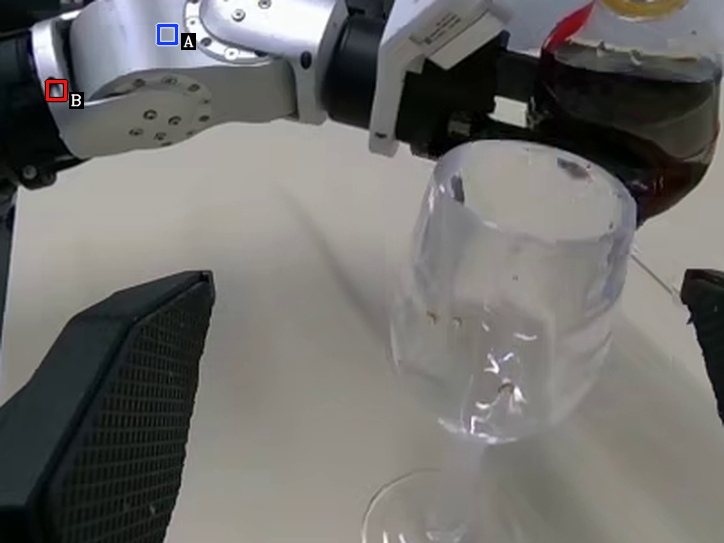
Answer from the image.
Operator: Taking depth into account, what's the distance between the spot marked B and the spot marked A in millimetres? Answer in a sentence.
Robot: Going straight from the spot marked B to the spot marked A covers 52 millimeters.
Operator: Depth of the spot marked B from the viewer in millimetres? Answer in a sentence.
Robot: The camera sees the spot marked B at a depth of 289 millimeters.
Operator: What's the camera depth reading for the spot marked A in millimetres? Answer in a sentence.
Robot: The spot marked A has a depth from the camera of 285 millimeters.
